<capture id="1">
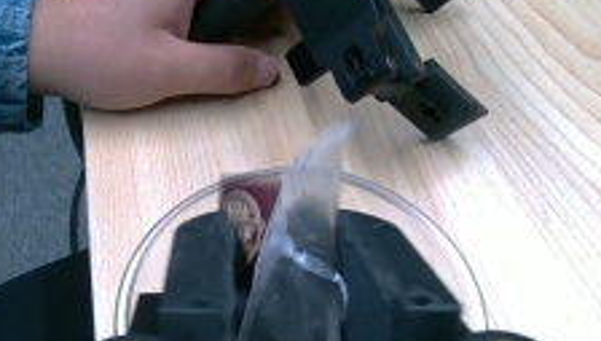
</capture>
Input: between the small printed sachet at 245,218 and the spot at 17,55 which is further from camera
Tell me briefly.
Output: The spot at 17,55 lies farther out.
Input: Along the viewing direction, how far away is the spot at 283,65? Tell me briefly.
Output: I'd say 30.3 cm.
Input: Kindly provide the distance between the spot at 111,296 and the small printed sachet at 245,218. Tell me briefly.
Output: About 12.2 cm.
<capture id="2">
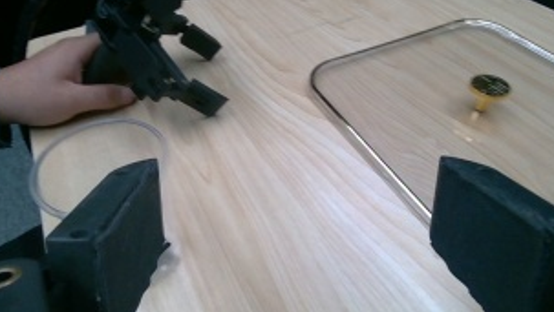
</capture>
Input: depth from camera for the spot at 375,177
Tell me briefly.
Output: The camera is 31.5 cm from the spot at 375,177.
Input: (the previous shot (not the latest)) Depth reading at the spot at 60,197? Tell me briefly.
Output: Close to 107.4 cm.
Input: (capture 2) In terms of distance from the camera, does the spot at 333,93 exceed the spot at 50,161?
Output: Yes.
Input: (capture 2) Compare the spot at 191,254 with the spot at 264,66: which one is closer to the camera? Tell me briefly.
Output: Should be the spot at 191,254.
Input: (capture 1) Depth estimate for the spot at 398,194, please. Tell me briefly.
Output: The spot at 398,194 sits about 24.9 cm away.
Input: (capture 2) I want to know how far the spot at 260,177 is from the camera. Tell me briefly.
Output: Estimated at 31.7 cm.
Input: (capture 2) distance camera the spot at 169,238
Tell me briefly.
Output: Around 27.8 cm.
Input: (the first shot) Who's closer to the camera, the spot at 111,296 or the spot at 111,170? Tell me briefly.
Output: The spot at 111,296 is nearer the lens.
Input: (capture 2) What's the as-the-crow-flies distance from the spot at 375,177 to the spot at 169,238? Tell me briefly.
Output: They're about 16.3 cm apart.
